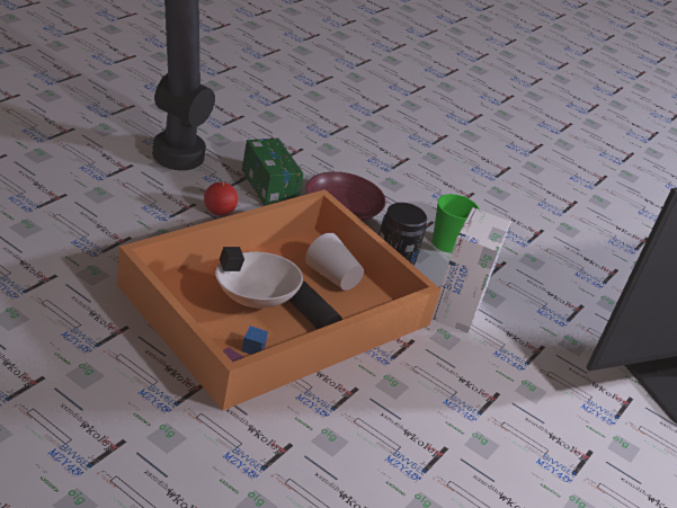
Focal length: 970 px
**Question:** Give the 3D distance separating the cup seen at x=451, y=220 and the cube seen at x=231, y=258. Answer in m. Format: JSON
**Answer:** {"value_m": 0.4}

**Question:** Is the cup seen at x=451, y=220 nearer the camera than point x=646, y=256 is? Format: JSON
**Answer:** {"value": false}

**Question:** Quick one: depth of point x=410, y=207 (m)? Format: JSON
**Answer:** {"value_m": 1.7}

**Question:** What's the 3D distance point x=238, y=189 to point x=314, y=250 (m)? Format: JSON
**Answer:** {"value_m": 0.3}

